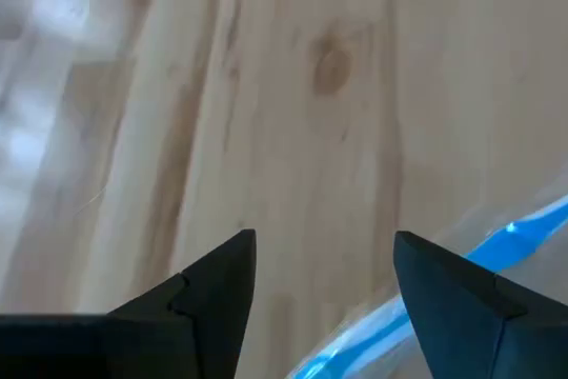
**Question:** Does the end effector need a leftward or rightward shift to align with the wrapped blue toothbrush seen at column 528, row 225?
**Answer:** That's right.

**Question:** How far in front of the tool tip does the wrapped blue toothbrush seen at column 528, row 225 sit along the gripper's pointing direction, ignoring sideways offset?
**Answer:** About 0.9 cm.

